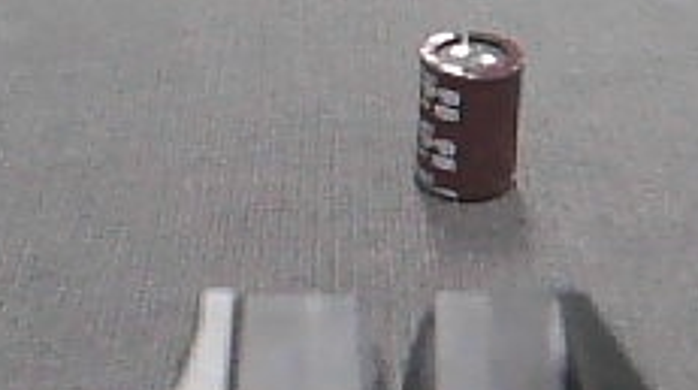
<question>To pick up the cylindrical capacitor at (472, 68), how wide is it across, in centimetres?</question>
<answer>2.8 centimetres</answer>
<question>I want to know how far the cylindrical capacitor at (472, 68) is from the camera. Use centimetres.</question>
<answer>42.1 centimetres</answer>
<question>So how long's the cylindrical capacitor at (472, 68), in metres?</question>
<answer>0.049 metres</answer>
